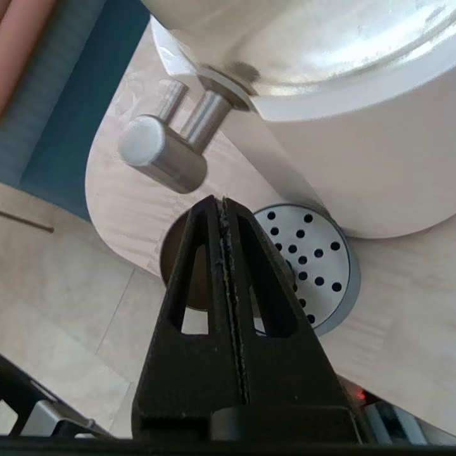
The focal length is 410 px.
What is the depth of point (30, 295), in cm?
172.7
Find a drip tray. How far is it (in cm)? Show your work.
Position in the image: (319, 260)
Endpoints: (293, 270), (347, 243)
Size in the image = √((347 - 293)² + (270 - 243)²) = 60 px
Physical size ≈ 5.0 cm
Depth = focal length · physical size / size in the image = 410 · 5.0 / 60 = 34.2 cm
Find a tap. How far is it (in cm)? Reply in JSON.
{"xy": [161, 155], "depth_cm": 18.8}
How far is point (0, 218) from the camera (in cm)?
197.4
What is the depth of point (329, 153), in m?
0.211
